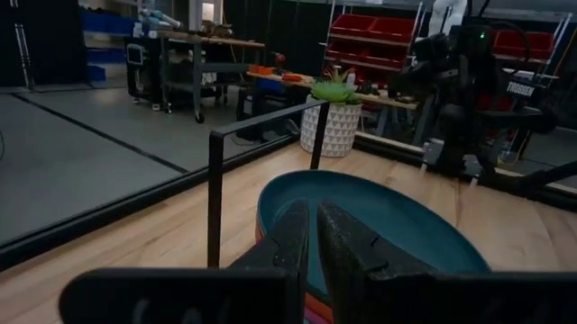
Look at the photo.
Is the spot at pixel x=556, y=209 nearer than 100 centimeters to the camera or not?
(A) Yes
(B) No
(A) Yes
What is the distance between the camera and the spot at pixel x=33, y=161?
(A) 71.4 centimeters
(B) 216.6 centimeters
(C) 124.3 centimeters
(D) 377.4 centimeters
(B) 216.6 centimeters
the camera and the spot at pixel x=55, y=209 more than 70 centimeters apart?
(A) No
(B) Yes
(B) Yes
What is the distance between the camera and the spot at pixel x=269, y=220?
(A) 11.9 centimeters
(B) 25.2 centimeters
(B) 25.2 centimeters
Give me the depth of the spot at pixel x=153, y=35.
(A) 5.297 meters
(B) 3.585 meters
(B) 3.585 meters
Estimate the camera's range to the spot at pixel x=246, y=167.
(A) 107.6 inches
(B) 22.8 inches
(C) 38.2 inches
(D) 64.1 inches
(B) 22.8 inches
